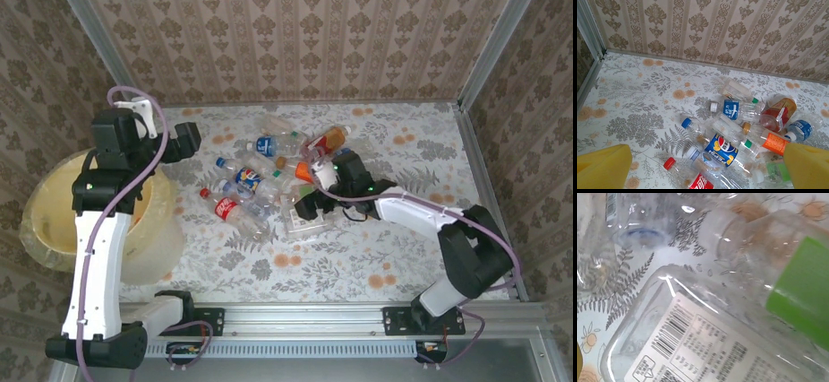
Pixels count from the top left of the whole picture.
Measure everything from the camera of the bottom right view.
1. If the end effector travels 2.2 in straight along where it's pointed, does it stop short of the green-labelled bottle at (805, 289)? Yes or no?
no
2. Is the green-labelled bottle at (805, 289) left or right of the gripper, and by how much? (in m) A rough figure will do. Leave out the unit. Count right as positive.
+0.05
